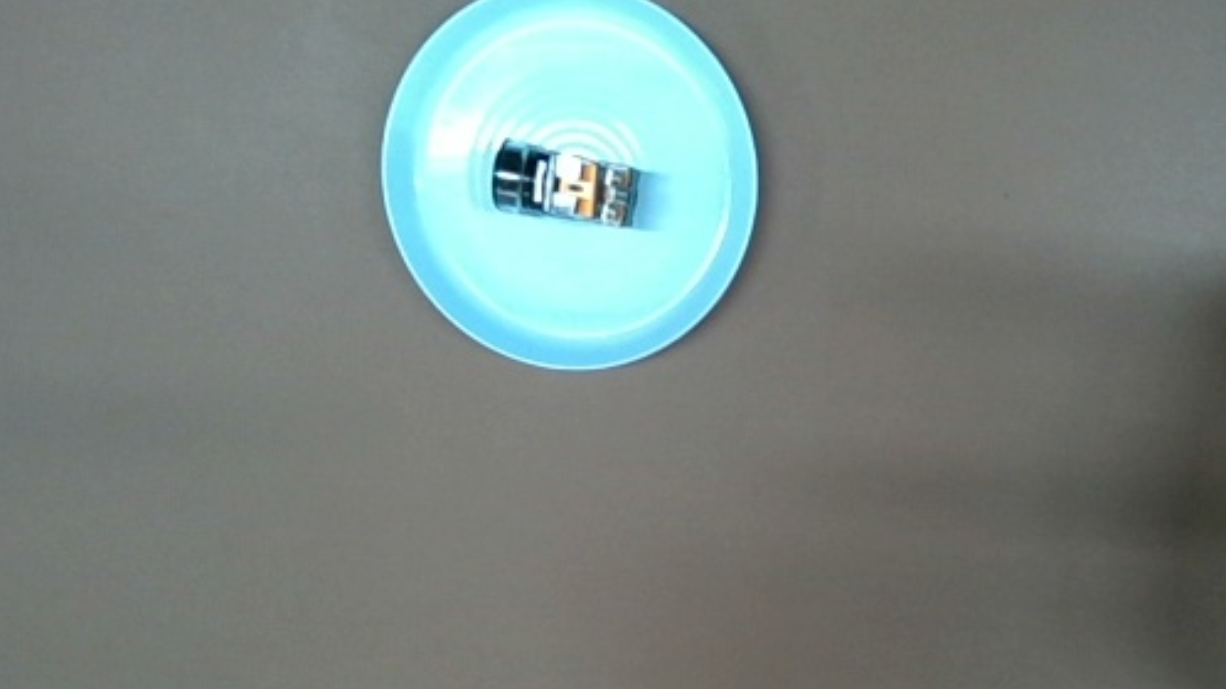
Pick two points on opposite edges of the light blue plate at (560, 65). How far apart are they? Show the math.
Real span ≈ 18.5 cm
Opposite edges: (382, 174), (757, 174)
Apparent span = 757 - 382 = 375 px
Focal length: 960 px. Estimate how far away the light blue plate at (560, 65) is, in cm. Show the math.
Depth = focal length * real span / apparent span = 960 * 18.5 / 375 = 47.4 cm
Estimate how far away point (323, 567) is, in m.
0.541
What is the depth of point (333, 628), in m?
0.551
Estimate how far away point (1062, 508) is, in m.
0.530
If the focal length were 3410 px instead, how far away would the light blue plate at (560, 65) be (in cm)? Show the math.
Depth = focal length * real span / apparent span = 3410 * 18.5 / 375 = 168.2 cm
